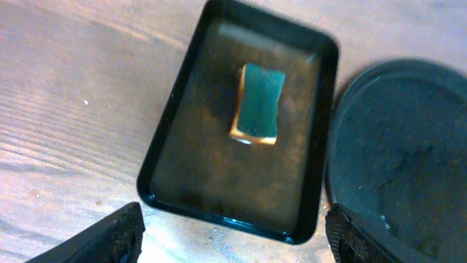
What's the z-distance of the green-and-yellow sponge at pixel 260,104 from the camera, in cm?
28 centimeters.
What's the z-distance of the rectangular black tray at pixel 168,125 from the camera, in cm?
27 centimeters.
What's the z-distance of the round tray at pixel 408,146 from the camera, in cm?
34 centimeters.
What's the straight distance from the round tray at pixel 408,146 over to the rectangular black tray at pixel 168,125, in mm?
338 millimeters.
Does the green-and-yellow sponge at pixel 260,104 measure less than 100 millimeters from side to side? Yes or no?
Yes.
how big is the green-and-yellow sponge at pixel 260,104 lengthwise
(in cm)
9 centimeters.
